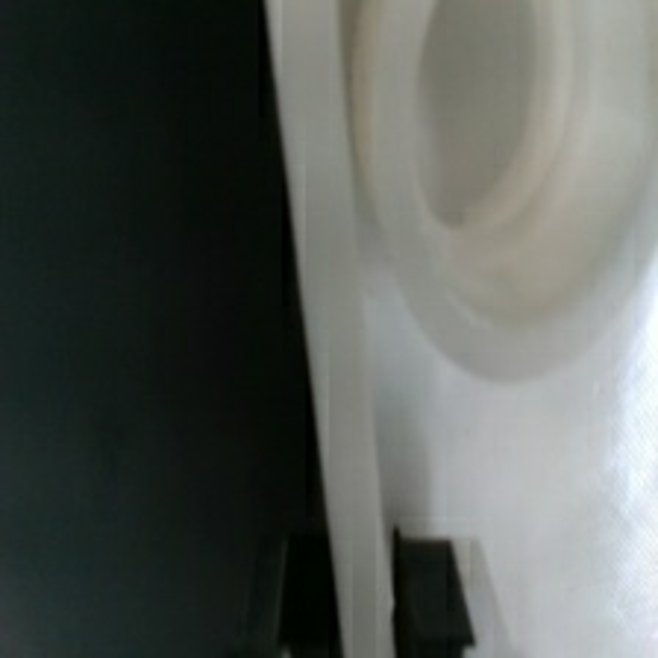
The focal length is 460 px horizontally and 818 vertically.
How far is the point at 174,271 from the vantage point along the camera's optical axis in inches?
2.82

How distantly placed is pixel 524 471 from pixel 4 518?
0.336ft

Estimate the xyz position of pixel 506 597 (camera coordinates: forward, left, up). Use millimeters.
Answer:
(95, -35, -32)

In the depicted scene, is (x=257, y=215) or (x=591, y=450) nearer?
(x=257, y=215)

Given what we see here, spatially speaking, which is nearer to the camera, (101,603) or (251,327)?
(251,327)

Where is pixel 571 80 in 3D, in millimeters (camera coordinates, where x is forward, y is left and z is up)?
(72, -37, 21)

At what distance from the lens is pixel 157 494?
0.297 ft

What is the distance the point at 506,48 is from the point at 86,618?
0.101 meters

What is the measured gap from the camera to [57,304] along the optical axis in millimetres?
82

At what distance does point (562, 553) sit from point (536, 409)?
0.021 meters

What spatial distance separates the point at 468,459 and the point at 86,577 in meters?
0.077

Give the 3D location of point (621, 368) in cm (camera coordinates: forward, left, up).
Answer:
(8.9, -5.5, -0.5)

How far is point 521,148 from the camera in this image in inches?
3.05

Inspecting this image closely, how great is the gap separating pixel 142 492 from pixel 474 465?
0.208ft

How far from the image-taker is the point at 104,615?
96 mm

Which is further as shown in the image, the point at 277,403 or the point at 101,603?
the point at 101,603

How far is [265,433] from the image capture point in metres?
0.076

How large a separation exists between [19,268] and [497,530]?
0.298 feet

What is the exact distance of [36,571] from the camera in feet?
0.306

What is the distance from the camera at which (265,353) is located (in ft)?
0.240

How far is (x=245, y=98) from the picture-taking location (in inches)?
2.56
